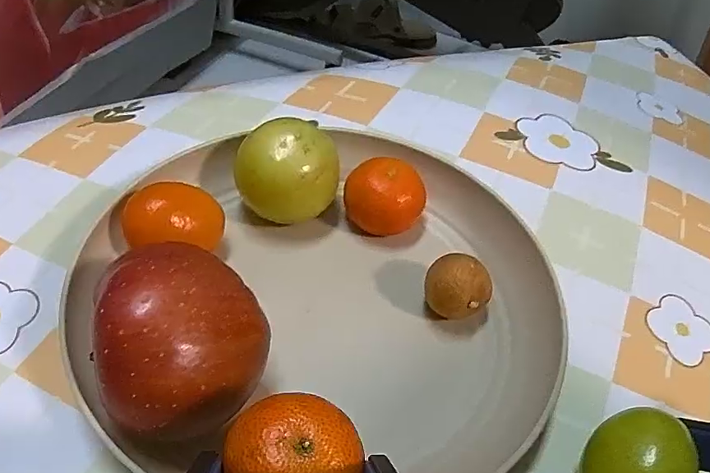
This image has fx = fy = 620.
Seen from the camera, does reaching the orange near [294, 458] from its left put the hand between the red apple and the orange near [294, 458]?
Yes
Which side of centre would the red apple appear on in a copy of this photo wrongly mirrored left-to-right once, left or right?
Right
